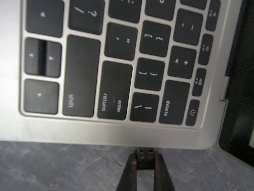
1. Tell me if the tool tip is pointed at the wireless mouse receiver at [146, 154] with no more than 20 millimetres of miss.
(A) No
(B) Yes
(B) Yes
